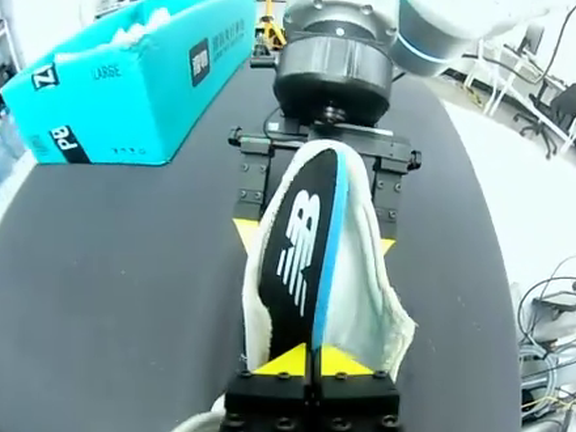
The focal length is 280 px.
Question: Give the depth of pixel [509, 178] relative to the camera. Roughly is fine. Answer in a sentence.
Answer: I'd estimate 1.59 m.

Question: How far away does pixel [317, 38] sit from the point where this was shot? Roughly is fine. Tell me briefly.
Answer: Close to 0.14 m.

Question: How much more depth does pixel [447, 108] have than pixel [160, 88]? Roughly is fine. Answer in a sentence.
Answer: It's 1.80 m farther away.

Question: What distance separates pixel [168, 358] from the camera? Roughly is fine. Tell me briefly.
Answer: About 0.18 m from the camera.

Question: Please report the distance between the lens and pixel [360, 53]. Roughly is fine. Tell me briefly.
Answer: 0.14 m or so.

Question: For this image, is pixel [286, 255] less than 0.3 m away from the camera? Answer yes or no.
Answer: Yes

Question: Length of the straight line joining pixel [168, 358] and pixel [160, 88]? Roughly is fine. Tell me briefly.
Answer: Estimated: 0.25 m.

